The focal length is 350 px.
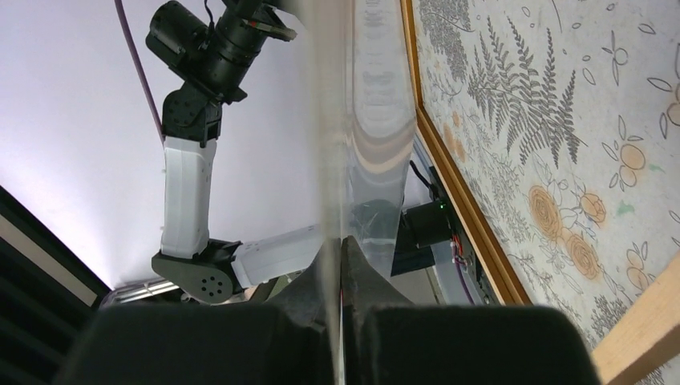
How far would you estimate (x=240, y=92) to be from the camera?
481 mm

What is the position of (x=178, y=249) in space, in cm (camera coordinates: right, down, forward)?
(-24.2, 7.7, 50.7)

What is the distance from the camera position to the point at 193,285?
0.52 m

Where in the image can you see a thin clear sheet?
[373,96]

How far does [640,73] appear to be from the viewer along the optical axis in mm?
130

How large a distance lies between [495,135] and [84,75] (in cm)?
72.9

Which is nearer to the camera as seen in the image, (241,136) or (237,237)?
(241,136)

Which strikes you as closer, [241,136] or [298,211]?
[241,136]

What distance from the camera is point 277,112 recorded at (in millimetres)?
724

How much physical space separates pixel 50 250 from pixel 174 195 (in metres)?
1.98

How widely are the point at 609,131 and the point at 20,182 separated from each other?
3.446 ft

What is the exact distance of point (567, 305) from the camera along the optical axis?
24.1cm

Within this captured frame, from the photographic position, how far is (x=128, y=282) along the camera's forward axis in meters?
0.99

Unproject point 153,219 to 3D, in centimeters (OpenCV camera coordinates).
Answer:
(-47.4, 5.7, 86.1)

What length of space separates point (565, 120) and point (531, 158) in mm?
54

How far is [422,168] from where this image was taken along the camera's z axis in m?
0.64

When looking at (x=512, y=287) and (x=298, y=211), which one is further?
(x=298, y=211)

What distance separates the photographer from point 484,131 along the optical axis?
1.008ft
